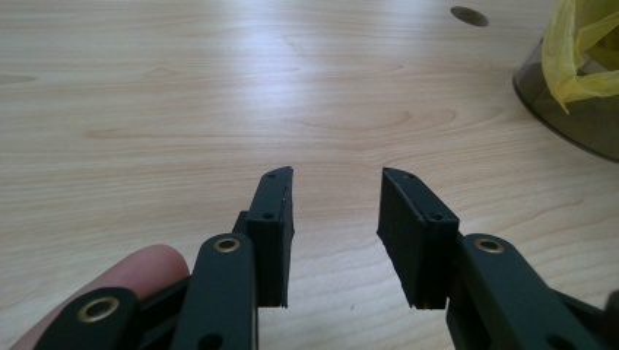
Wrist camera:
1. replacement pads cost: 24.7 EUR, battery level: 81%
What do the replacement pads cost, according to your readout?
The replacement pads cost 24.7 EUR.
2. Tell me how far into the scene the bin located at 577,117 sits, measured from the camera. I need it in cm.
24.8 cm.
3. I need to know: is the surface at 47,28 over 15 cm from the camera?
Yep.
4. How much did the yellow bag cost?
Can't tell from the photo.
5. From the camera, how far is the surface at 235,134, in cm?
20.3 cm.
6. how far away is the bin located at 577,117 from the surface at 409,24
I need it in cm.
18.7 cm.
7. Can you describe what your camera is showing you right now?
I see a pale surface with a wood-grain pattern, with my two black gripper jaws open above it. At the upper right is part of a round container with a yellow plastic bag in it, near a small dark oval spot. A fingertip is visible at the lower left beside my gripper.
